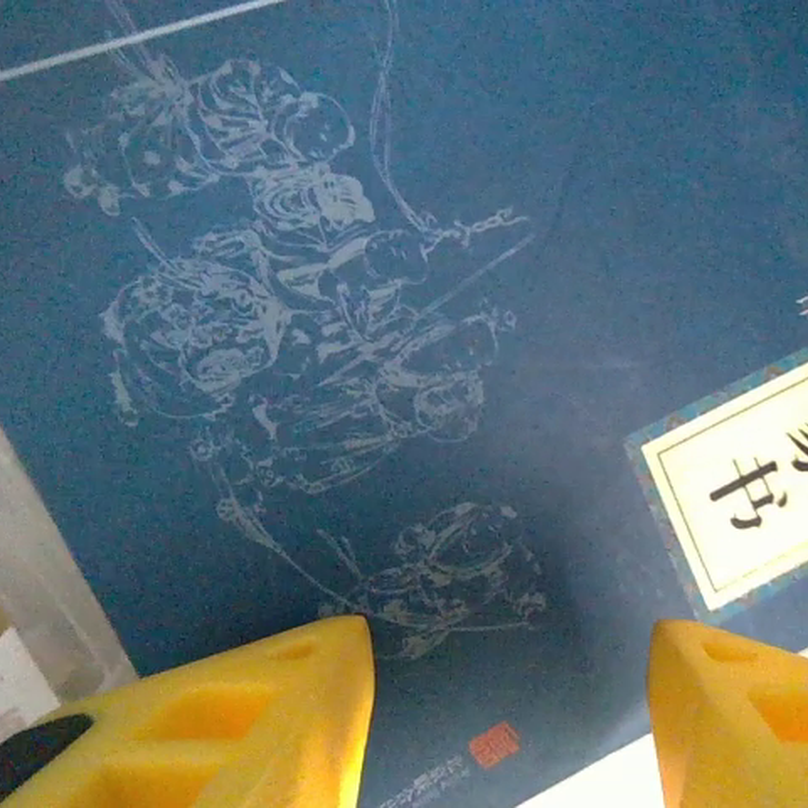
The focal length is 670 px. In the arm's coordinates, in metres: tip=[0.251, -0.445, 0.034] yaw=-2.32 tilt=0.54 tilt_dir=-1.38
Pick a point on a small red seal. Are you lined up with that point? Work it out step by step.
Small red seal: pixel (494, 741)
Going straight down, the gripper lands at: (502, 643)
Gap right in the picture ≈ -0.001 m
Gap up in the picture ≈ -0.015 m
Picture right, in the arm's axes = (cos(yaw), sin(yaw)) = (cos(-2.32), sin(-2.32)) = (-0.681, -0.732)
Picture up, in the arm's axes = (-sin(yaw), cos(yaw)) = (0.732, -0.681)
Move = gap right × picture right + gap up × picture up = -0.001 × (-0.681, -0.732) + (-0.015) × (0.732, -0.681) = (-0.010, 0.011) m
Target = tip + move = (0.251, -0.445) + (-0.010, 0.011) = (0.241, -0.434) m
Distance to move = √((-0.010)² + 0.011²) = 0.015 m
Lined up (within 0.02 m)? 0.015 < 0.02, so yes
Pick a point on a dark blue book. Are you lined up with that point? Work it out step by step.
Dark blue book: pixel (483, 253)
Going straight down, the gripper lands at: (502, 643)
Gap right in the picture ≈ -0.003 m
Gap up in the picture ≈ 0.056 m
Picture right, in the arm's axes = (cos(yaw), sin(yaw)) = (cos(-2.32), sin(-2.32)) = (-0.681, -0.732)
Picture up, in the arm's axes = (-sin(yaw), cos(yaw)) = (0.732, -0.681)
Move = gap right × picture right + gap up × picture up = -0.003 × (-0.681, -0.732) + 0.056 × (0.732, -0.681) = (0.043, -0.036) m
Target = tip + move = (0.251, -0.445) + (0.043, -0.036) = (0.294, -0.481) m
Distance to move = √(0.043² + (-0.036)²) = 0.056 m
Lined up (within 0.02 m)? 0.056 ≥ 0.02, so no
